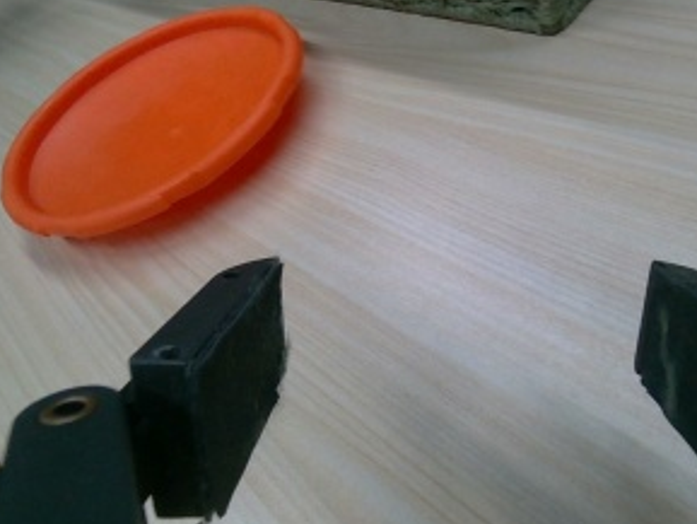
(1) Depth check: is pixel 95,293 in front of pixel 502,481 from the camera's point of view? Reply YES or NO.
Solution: NO
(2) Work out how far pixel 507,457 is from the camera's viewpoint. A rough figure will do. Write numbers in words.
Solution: thirteen centimetres
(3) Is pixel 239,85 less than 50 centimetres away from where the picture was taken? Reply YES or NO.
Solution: YES
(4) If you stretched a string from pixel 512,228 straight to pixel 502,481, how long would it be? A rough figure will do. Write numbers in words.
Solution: eight centimetres
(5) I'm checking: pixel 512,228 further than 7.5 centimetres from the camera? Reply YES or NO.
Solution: YES
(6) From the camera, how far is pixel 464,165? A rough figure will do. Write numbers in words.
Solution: nineteen centimetres
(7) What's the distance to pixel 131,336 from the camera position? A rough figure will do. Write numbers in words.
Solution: twenty centimetres
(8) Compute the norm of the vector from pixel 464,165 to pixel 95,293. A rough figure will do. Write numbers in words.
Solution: fifteen centimetres
